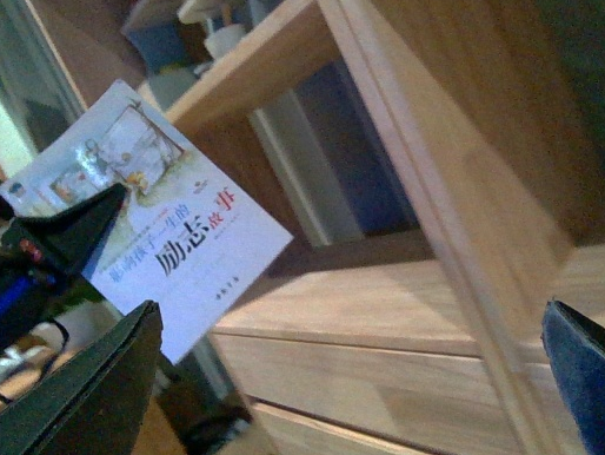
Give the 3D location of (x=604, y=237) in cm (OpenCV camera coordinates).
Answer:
(30.6, 1.0, 46.6)

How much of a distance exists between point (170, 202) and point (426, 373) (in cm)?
30.2

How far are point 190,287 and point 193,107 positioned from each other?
267mm

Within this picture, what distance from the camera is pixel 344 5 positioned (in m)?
0.342

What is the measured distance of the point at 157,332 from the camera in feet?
0.327

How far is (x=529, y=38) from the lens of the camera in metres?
0.486

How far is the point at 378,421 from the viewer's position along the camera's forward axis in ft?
1.905

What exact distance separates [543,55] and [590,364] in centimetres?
51.2

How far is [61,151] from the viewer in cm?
37.9

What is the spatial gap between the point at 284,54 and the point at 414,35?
17.8 centimetres

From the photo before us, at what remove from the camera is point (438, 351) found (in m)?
0.450

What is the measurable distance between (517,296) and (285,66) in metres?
0.375

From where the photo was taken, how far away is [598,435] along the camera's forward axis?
0.084 meters

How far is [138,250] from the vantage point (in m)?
0.377

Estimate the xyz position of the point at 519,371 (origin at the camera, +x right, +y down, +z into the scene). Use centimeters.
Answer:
(17.9, 11.9, 38.5)

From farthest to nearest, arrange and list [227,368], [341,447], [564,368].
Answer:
[227,368]
[341,447]
[564,368]

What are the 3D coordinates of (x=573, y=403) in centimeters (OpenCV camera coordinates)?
(5.3, 3.4, 9.0)

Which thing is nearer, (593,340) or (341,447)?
(593,340)

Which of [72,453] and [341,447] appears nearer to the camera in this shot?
[72,453]

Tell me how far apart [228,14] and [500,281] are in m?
0.417

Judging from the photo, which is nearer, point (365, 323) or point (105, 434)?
point (105, 434)

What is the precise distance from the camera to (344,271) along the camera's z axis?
761mm

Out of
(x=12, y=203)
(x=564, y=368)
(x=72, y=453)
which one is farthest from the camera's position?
(x=12, y=203)
